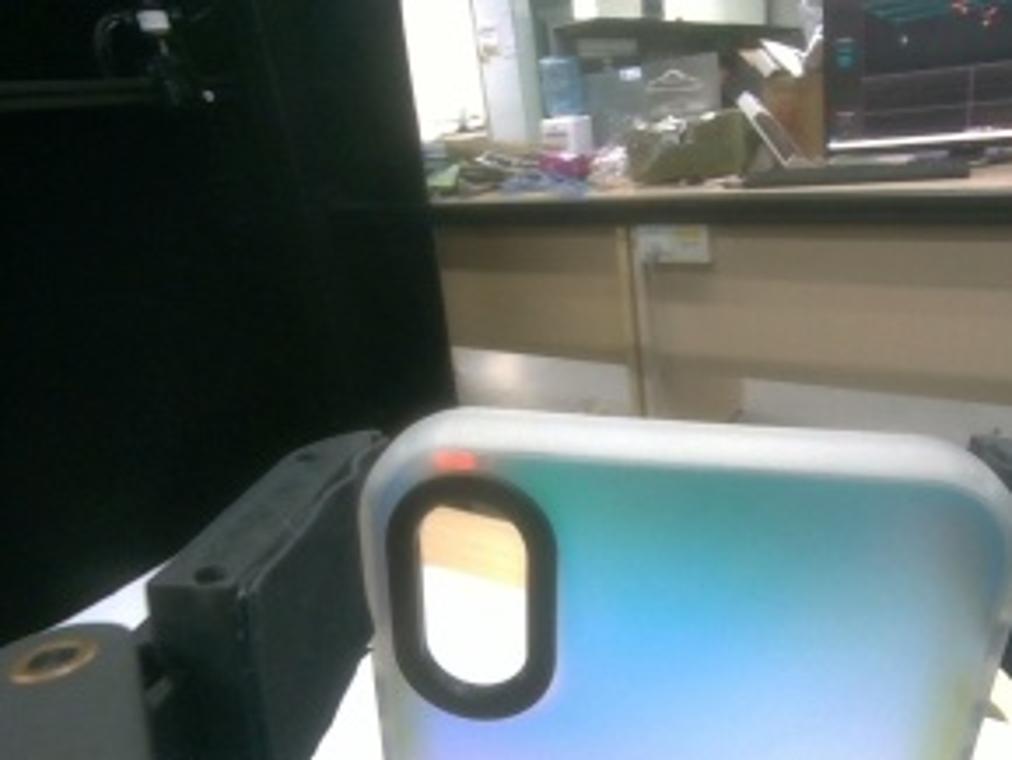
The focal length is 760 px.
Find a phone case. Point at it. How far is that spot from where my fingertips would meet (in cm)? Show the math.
Where the fingertips would meet: pixel (662, 466), depth ≈ 11.2 cm
Phone case: pixel (765, 590), depth ≈ 7.4 cm
Ahead = object depth − fingertip depth = 7.4 − 11.2 = -3.8 cm
Right of the fingertips ≈ 0.7 cm
Down from the fingertips ≈ 1.0 cm
Distance = √(ahead² + right² + down²) = √((-3.8)² + 0.7² + 1.0²) = 4.0 cm
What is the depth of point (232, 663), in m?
0.065
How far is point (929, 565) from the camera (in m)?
0.072
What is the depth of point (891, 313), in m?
1.525
